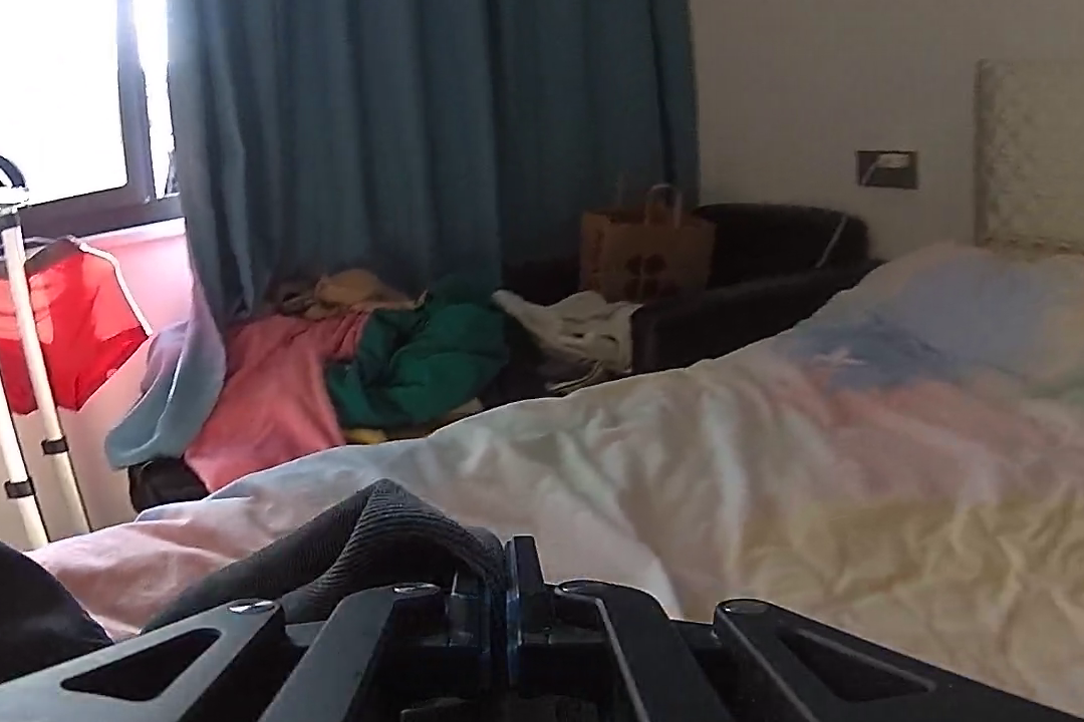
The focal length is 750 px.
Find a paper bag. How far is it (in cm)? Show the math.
Pixel: (647, 253)
Opposite edges: (580, 246), (714, 246)
Apparent span = 714 - 580 = 134 px
Actual span ~ 32.7 cm
Distance from the camera = focal length * actual span / apparent span = 750 * 32.7 / 134 = 183.0 cm
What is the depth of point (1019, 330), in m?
0.58
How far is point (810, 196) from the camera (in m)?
1.74
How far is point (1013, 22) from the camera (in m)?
1.10
